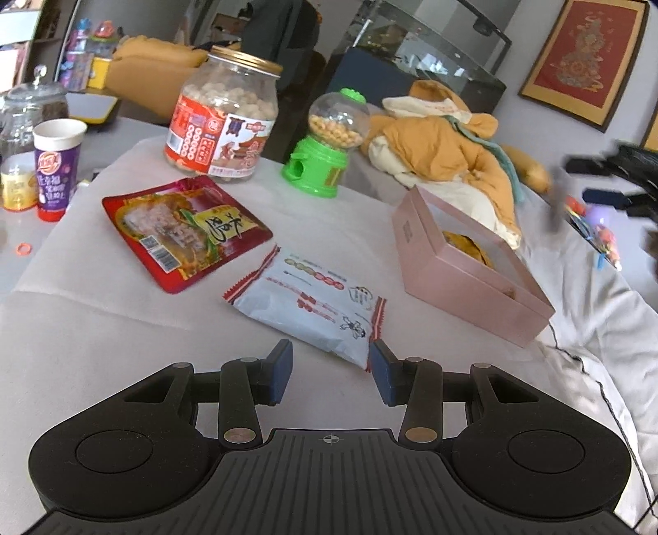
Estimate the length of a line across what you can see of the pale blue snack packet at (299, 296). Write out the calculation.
Real size: about 10.0 cm
Edge pixels: (249, 273), (379, 332)
Apparent size = sqrt((379 - 249)^2 + (332 - 273)^2) = 143 px
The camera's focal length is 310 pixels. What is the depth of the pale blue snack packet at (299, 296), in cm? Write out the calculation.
Depth = focal length * real size / apparent size = 310 * 10.0 / 143 = 21.7 cm
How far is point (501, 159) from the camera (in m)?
1.099
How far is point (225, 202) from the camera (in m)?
0.254
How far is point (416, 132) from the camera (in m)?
1.016
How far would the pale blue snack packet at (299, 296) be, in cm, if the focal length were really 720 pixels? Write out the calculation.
Depth = focal length * real size / apparent size = 720 * 10.0 / 143 = 50.3 cm
